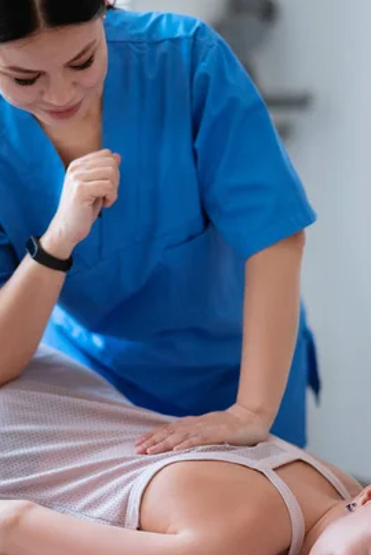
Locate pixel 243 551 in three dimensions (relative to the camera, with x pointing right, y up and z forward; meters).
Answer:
(0.07, -0.32, 1.24)

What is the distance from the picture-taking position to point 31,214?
1535mm

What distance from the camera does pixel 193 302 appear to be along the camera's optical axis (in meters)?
1.61

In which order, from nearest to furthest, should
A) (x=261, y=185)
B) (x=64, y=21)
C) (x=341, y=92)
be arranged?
(x=64, y=21)
(x=261, y=185)
(x=341, y=92)

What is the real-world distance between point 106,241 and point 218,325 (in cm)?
24

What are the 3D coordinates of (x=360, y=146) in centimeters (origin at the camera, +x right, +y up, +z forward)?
(41, 31, 251)

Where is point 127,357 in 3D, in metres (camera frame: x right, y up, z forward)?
(-0.09, -0.13, 1.66)

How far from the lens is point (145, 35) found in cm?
150

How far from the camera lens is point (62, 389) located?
1.57 meters

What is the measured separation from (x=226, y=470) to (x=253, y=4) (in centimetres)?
150

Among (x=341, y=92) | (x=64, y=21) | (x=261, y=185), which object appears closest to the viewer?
(x=64, y=21)

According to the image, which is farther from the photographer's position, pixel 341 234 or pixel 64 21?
pixel 341 234

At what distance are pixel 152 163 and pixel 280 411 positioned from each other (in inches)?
18.6

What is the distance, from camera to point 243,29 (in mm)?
2546

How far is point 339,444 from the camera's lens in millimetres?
2725

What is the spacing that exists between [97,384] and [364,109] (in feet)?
3.79

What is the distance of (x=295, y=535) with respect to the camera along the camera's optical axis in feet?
4.33

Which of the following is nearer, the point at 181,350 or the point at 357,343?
the point at 181,350

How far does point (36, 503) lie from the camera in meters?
1.38

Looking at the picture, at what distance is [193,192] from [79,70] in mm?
301

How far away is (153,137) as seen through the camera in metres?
1.50

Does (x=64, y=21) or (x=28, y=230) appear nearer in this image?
(x=64, y=21)

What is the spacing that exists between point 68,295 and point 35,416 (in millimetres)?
210
